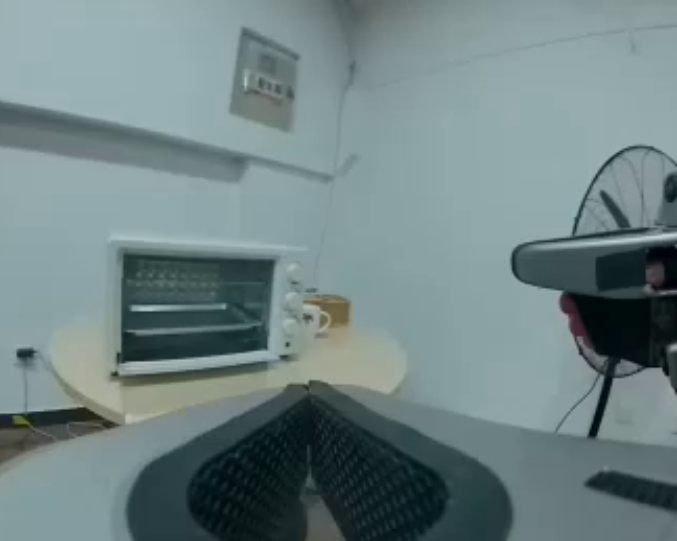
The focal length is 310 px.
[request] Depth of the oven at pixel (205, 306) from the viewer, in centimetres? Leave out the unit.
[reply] 81.3
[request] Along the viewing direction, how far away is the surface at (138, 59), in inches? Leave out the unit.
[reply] 42.8
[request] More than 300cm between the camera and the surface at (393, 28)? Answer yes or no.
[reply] No.
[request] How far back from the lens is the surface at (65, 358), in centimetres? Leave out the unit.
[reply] 51.8
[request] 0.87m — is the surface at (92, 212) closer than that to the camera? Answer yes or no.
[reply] No.
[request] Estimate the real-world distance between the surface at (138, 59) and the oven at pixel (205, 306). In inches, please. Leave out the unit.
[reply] 49.1
